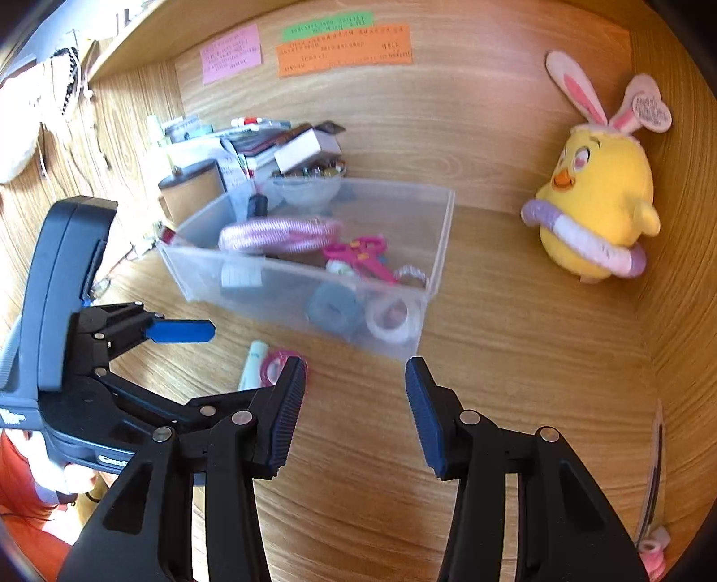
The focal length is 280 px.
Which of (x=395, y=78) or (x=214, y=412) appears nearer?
(x=214, y=412)

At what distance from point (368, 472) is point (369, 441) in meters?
0.021

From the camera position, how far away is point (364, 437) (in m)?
0.160

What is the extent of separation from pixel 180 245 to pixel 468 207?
38.0 centimetres

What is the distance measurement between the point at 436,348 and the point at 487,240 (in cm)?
18.0

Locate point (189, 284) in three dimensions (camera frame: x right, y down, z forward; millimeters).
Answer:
(-169, -14, 250)

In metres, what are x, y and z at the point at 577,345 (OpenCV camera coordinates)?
(0.199, 0.043, 0.184)

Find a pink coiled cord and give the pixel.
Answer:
[278,233]

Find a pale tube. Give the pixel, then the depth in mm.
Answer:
(253, 365), 192 mm

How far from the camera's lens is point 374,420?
16.9 centimetres

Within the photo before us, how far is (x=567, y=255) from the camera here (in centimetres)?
21.4

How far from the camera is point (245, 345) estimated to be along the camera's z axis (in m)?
0.224

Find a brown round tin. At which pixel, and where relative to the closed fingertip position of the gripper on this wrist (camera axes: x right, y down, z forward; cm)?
(193,193), offset (-20.7, -17.1, 16.6)

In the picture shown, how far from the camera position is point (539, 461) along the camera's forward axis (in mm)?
53

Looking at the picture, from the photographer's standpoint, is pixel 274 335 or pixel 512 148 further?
pixel 512 148

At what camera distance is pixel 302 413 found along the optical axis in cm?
17.6

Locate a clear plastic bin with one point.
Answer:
(430, 269)

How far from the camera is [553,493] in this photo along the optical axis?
40 mm

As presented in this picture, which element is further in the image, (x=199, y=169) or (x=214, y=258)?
(x=199, y=169)

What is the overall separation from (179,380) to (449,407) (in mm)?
219

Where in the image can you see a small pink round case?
(276, 365)

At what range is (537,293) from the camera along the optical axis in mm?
235
